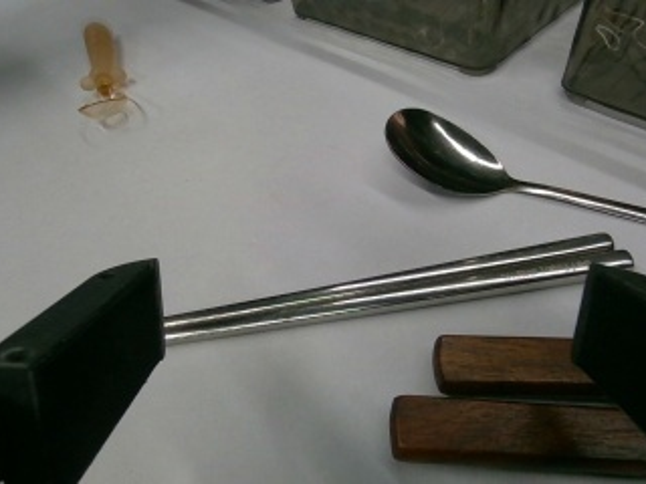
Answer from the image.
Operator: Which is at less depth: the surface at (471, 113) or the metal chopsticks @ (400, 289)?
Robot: The metal chopsticks @ (400, 289)
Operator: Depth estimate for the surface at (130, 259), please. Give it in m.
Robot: 0.179 m
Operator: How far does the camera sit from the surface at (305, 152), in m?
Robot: 0.200 m
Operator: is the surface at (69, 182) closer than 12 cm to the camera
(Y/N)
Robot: N
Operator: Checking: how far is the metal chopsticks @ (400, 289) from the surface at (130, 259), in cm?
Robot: 11.0 cm
